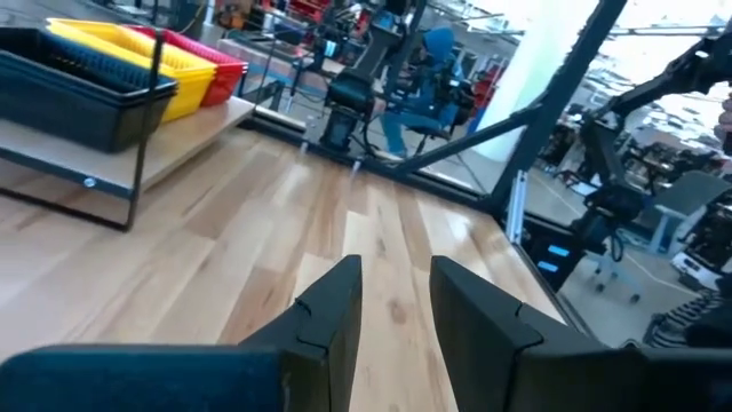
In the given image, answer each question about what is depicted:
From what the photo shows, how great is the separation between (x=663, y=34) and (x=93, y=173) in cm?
464.0

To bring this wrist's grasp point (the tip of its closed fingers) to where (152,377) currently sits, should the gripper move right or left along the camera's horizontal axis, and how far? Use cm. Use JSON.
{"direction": "left", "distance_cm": 3.0}

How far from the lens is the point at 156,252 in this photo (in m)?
0.331

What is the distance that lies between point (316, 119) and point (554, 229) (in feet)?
1.829

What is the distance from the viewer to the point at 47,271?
27.2 centimetres

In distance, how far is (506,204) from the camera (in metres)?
0.778

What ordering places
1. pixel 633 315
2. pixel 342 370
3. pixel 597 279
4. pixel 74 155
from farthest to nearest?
pixel 597 279
pixel 633 315
pixel 74 155
pixel 342 370

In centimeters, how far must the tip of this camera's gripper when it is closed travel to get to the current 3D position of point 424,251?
42.6

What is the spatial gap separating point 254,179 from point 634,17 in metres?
4.517

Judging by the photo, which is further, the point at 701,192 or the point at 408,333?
the point at 701,192

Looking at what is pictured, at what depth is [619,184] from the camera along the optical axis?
2.511 ft

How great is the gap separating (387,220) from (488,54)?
343.5 centimetres

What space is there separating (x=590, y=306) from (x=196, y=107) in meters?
3.097

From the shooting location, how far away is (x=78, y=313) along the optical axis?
0.253 m

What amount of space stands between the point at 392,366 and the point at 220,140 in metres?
0.464

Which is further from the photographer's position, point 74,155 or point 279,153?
point 279,153

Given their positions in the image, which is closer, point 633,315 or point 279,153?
point 279,153

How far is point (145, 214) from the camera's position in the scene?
37.2 cm

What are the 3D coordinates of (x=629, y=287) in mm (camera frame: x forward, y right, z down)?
(3404, 2423, 726)

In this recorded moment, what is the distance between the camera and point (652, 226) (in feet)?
9.602

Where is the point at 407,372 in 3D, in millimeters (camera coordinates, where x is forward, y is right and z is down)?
(318, 34, 140)

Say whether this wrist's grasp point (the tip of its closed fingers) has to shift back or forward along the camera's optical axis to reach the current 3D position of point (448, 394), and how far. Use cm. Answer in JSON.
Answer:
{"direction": "forward", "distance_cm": 20.3}

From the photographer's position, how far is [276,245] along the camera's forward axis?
40.9 centimetres

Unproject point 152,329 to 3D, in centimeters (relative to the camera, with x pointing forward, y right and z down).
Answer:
(26.4, -15.5, 8.6)

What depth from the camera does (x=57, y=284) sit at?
0.874 feet

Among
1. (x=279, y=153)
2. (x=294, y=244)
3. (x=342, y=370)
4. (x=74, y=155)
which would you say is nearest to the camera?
(x=342, y=370)

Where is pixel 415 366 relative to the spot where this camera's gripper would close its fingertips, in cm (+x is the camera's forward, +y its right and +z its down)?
(21.7, 3.2, 12.0)
